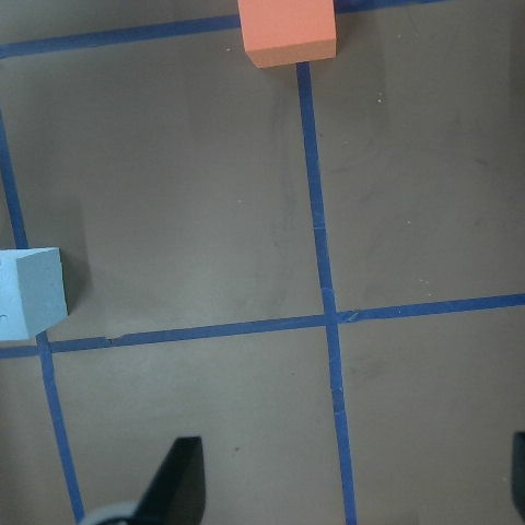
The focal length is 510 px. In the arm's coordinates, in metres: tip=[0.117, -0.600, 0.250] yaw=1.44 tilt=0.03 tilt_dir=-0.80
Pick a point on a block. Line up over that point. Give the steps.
Block: pixel (14, 294)
Spot straight below the gripper: (339, 295)
Gap right in the image ≈ -0.232 m
Gap up in the image ≈ 0.015 m
Image right, in the arm's axes = (cos(yaw), sin(yaw)) = (cos(1.44), sin(1.44)) = (0.130, 0.991)
Image up, in the arm's axes = (-sin(yaw), cos(yaw)) = (-0.991, 0.130)
Move = gap right × image right + gap up × image up = -0.232 × (0.130, 0.991) + 0.015 × (-0.991, 0.130) = (-0.045, -0.228) m
New position = tip + move = (0.117, -0.600) + (-0.045, -0.228) = (0.072, -0.828) m
Length of the move = √((-0.045)² + (-0.228)²) = 0.232 m
Already lined up (within 0.02 m)? 0.232 ≥ 0.02, so no
